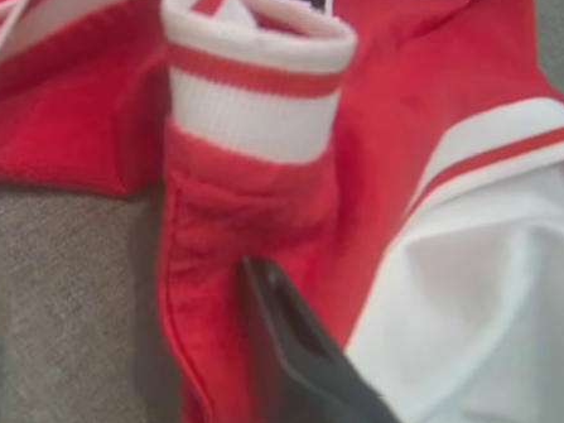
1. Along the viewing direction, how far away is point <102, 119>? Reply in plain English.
Roughly 5.4 inches.
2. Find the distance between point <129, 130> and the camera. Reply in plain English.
I'd say 5.3 inches.
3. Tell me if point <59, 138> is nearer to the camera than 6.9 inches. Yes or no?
Yes.
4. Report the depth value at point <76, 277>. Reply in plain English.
It's 5.2 inches away.
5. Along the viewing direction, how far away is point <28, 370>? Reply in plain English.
It's 4.7 inches away.
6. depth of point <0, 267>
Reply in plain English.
Estimated at 4.9 inches.
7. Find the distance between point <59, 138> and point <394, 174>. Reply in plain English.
Roughly 2.8 inches.
